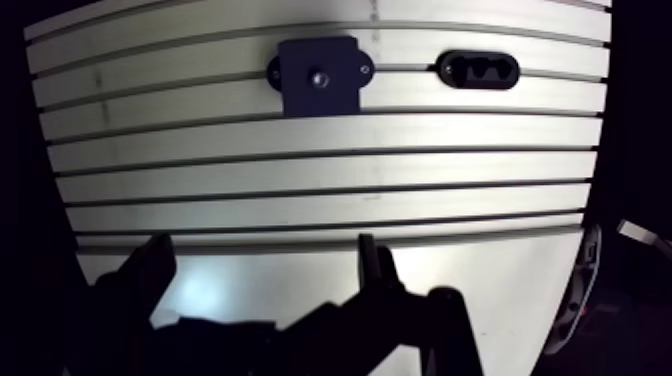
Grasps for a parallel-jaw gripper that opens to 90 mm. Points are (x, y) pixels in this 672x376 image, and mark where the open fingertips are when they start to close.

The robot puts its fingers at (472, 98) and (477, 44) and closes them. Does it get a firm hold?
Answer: Yes

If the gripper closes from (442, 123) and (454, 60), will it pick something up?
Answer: No

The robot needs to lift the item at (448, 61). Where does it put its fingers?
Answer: [[479, 97], [480, 47]]

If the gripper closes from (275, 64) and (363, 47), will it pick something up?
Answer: Yes

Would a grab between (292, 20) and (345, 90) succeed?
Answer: No

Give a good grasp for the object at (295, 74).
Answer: [[276, 78], [365, 72]]

